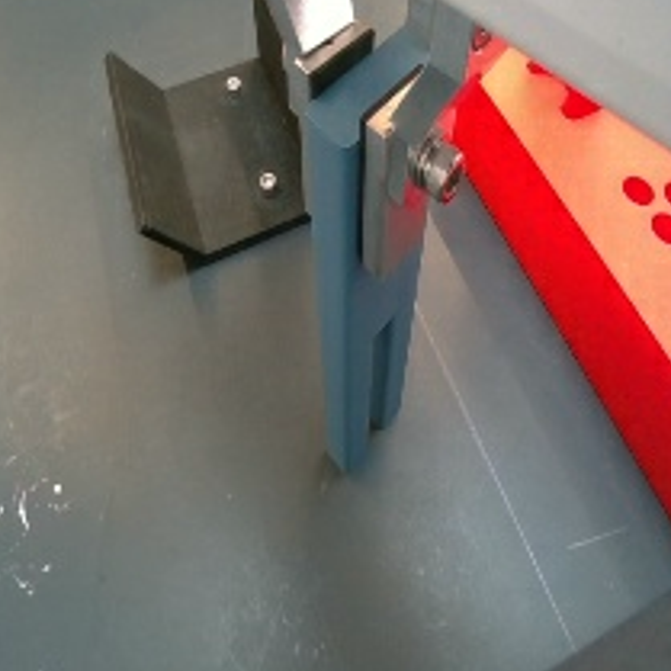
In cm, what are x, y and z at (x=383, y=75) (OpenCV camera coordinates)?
(1.3, -5.4, 13.5)

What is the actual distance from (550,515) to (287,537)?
4.75 inches

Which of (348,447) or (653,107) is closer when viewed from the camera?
(653,107)

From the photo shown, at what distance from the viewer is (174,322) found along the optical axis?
27.3 centimetres

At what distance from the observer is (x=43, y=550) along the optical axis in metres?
0.226

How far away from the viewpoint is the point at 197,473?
24.0 cm

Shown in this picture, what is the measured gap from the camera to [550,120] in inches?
10.36

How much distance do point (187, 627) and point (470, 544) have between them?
0.125m

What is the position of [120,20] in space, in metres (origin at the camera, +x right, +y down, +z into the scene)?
(-0.169, -0.186, 0.386)

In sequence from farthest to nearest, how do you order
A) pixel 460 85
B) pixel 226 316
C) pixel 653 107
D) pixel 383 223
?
pixel 226 316, pixel 383 223, pixel 460 85, pixel 653 107

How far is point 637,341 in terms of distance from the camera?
0.717 feet

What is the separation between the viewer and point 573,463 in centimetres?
24.0

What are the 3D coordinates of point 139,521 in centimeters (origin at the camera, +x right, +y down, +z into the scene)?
(-9.0, 6.4, 23.1)

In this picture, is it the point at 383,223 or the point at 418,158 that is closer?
the point at 418,158

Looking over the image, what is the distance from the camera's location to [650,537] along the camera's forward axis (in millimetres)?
226

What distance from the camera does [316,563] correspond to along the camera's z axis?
22.3 cm

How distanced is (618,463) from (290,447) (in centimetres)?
15.8

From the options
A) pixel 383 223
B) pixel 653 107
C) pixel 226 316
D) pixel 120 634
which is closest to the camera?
pixel 653 107

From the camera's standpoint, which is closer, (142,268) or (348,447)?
(348,447)

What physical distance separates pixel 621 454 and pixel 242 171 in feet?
0.787

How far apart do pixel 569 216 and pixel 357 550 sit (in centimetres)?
15.5

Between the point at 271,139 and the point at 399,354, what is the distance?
0.154 metres

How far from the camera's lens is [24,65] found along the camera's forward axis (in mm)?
363
